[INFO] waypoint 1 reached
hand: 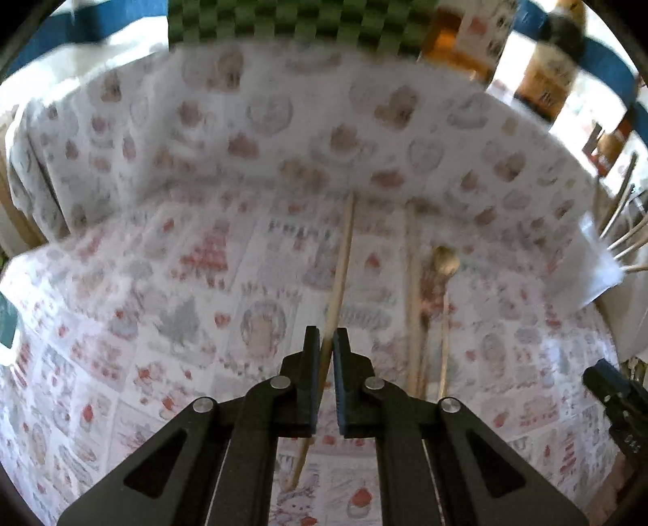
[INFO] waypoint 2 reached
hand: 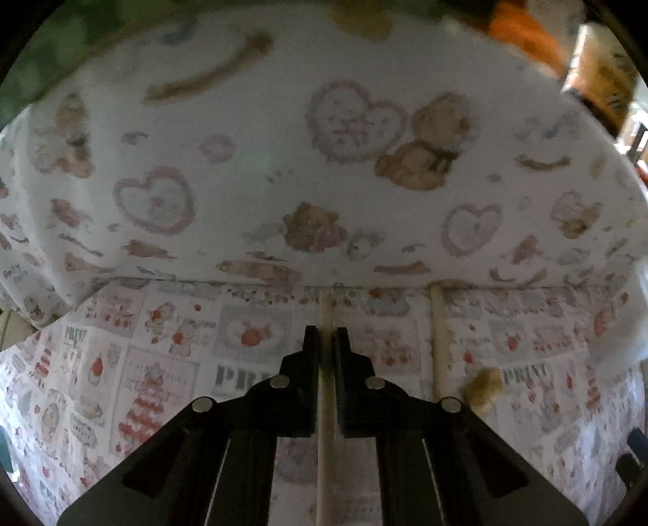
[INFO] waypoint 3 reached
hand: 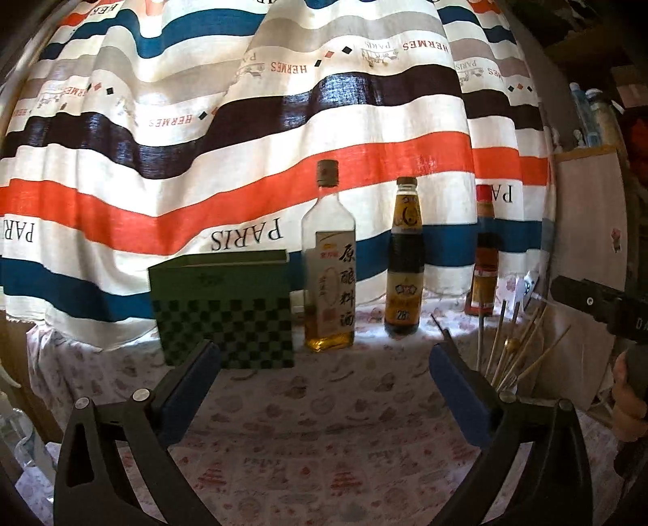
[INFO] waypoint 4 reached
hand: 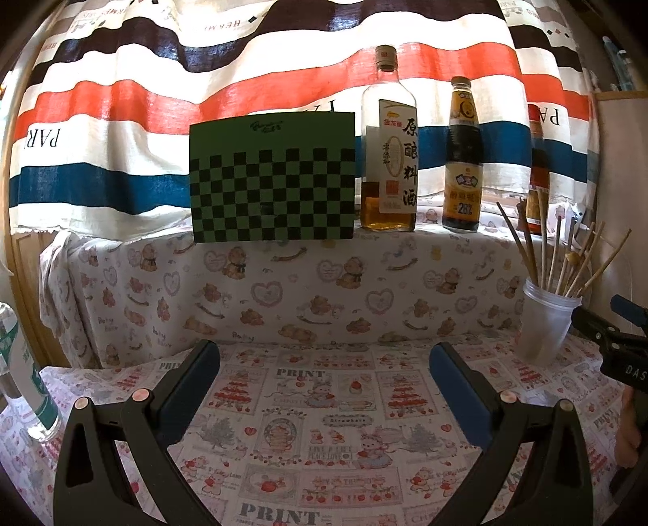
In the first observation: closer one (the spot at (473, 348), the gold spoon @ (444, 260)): The spot at (473, 348).
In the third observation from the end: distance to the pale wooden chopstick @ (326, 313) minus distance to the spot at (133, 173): 0.08 m.
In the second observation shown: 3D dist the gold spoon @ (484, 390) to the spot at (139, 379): 0.20 m.
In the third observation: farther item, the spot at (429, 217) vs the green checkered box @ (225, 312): The spot at (429, 217).
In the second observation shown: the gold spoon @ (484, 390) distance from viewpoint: 0.11 m.
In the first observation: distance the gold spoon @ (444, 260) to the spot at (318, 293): 0.11 m.
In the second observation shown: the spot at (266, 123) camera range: 0.06 m.
